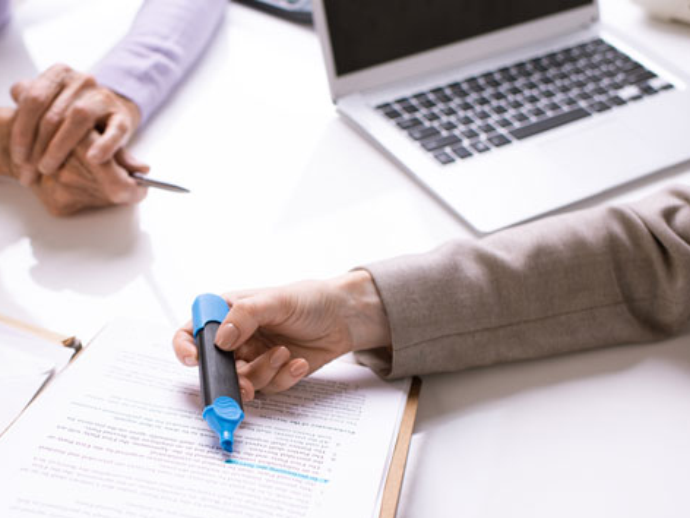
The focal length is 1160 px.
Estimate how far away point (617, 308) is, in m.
0.766
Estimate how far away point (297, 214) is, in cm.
89.0
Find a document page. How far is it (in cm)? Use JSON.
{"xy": [183, 476], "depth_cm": 63.8}
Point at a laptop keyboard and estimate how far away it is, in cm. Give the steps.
Position in the image: (522, 101)
Opposite edges: (396, 125), (648, 69)
Apparent size = √((648 - 396)² + (125 - 69)²) = 258 px
True size ≈ 21.2 cm
Depth = focal length · true size / apparent size = 1160 · 21.2 / 258 = 95.3 cm
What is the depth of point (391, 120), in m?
0.951
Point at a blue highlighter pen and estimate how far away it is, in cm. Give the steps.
Position in the image: (217, 370)
Opposite edges: (203, 294), (230, 451)
Apparent size = √((230 - 203)² + (451 - 294)²) = 159 px
True size ≈ 9.2 cm
Depth = focal length · true size / apparent size = 1160 · 9.2 / 159 = 67.1 cm
